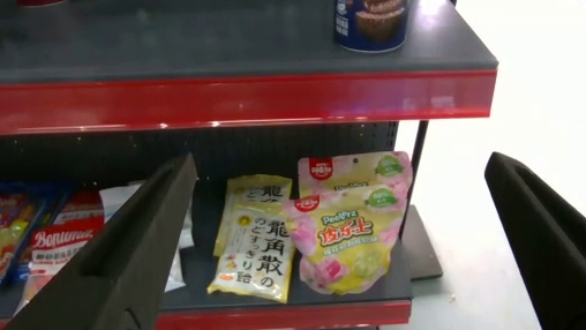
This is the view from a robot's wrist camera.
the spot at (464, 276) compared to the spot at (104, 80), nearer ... The spot at (104, 80).
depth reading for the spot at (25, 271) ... 675 mm.
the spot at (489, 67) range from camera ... 318 mm.
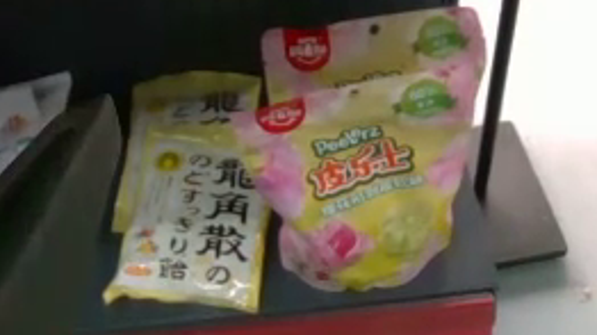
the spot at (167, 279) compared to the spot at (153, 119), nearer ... The spot at (167, 279).
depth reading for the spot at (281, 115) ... 535 mm.
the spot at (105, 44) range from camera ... 813 mm.
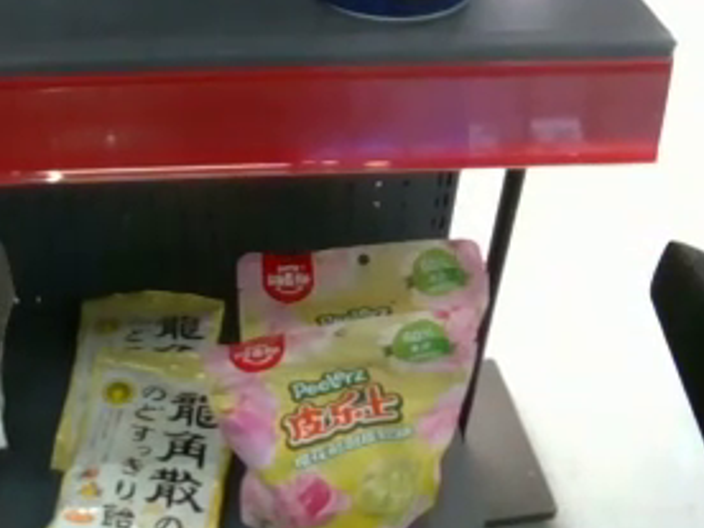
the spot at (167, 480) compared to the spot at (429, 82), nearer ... The spot at (429, 82).
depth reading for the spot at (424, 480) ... 629 mm.
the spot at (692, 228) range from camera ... 1858 mm.
